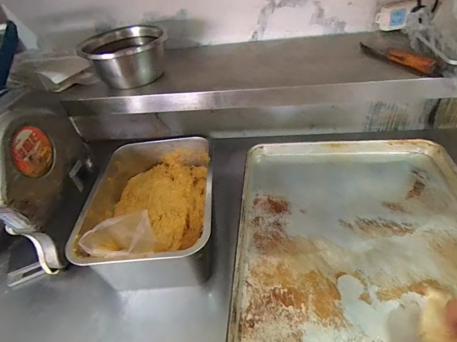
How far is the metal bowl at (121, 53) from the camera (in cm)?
70.7
